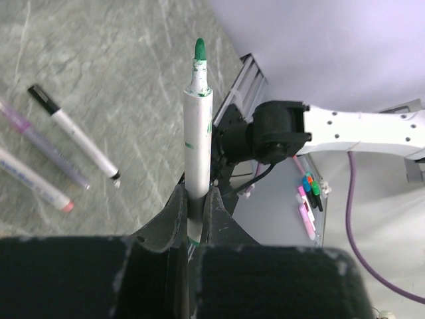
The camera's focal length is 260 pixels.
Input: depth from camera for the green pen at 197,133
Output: The green pen at 197,133 sits 11.0 cm from the camera.
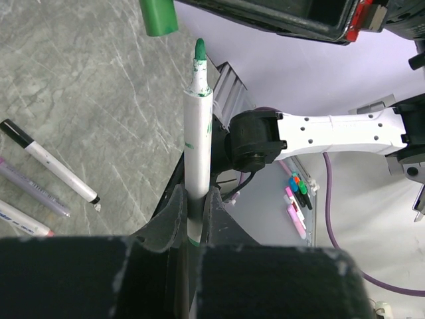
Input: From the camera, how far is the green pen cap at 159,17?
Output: The estimated depth of the green pen cap at 159,17 from the camera is 9.1 cm.
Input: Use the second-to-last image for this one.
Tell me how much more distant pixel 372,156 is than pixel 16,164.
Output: Pixel 372,156 is more remote from the camera than pixel 16,164 by 60.8 cm.
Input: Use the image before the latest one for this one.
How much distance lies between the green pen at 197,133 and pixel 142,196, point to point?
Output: Between the green pen at 197,133 and pixel 142,196, the distance is 24.0 cm.
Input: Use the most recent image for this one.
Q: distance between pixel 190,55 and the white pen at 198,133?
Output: The 3D distance between pixel 190,55 and the white pen at 198,133 comes to 47.9 cm.
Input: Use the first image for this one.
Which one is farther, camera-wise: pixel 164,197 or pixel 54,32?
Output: Of pixel 164,197 and pixel 54,32, the more remote from the camera is pixel 164,197.
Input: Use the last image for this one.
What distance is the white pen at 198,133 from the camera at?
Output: The image puts the white pen at 198,133 at a depth of 11.0 cm.
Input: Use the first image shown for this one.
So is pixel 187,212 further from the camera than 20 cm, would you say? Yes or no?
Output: no
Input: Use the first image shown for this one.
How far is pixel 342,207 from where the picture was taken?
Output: Seen from the camera, pixel 342,207 lies at a depth of 104.2 cm.
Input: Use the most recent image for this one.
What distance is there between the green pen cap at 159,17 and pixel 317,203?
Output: The actual distance between the green pen cap at 159,17 and pixel 317,203 is close to 95.7 cm.
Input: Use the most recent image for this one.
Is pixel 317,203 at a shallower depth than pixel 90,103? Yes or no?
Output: no
